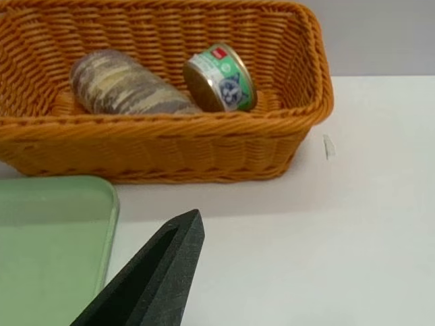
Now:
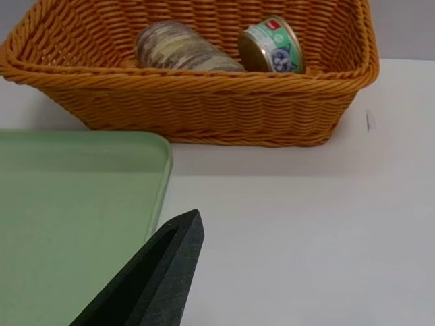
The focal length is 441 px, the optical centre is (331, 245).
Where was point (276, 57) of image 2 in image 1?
[224, 88]
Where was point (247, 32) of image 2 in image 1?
[192, 62]
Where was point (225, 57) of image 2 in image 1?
[170, 90]
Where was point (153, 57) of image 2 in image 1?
[90, 92]
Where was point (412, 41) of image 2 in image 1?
[367, 57]
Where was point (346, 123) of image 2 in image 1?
[303, 152]
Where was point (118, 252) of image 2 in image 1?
[62, 318]
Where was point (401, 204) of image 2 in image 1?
[365, 238]
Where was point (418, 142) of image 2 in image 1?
[379, 168]
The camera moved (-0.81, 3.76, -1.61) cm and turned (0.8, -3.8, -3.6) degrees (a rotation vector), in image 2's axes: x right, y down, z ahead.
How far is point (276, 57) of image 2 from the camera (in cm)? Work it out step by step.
Same point in image 1: (224, 88)
Lens distortion: small
With the camera's turn undone = (224, 88) rotated by (-0.8, 3.8, 3.6) degrees = (265, 92)
Shift in y = 92 - 57 = 35 px
Pixels from centre = 92 - 245 = -153 px
Depth = (focal length * move down - pixels from centre * move ahead) / shift = (441 * 3.76 - (-153) * (-1.61)) / 35 = (1658.16 - 246.33) / 35 = 1411.83 / 35 = 40.3 cm
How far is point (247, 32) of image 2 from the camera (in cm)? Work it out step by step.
Same point in image 1: (192, 62)
Lens distortion: small
With the camera's turn undone = (192, 62) rotated by (-0.8, 3.8, 3.6) degrees = (235, 65)
Shift in y = 65 - 32 = 33 px
Pixels from centre = 65 - 245 = -180 px
Depth = (focal length * move down - pixels from centre * move ahead) / shift = (441 * 3.76 - (-180) * (-1.61)) / 33 = (1658.16 - 289.8) / 33 = 1368.36 / 33 = 41.5 cm
